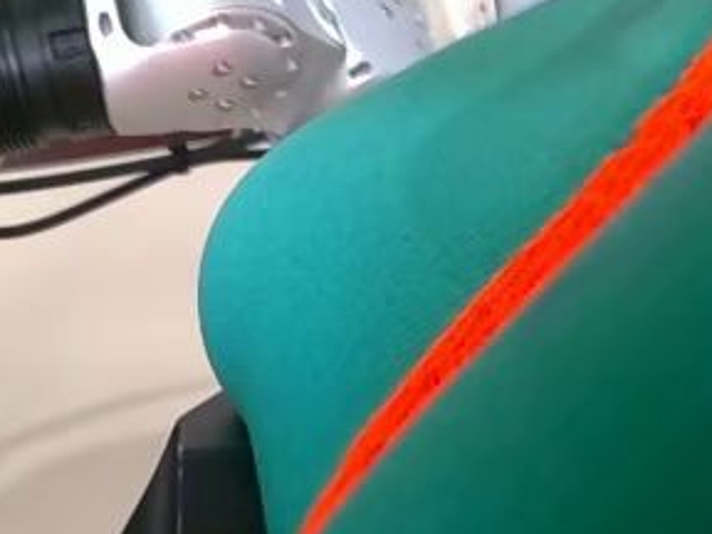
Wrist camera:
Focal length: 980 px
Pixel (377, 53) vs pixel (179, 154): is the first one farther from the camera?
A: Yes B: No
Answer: B: No
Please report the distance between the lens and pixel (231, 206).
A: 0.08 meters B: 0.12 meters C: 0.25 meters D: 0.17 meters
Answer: A: 0.08 meters
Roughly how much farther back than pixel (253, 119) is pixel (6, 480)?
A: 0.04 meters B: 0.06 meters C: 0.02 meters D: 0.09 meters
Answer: D: 0.09 meters
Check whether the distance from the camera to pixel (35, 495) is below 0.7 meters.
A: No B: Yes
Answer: B: Yes
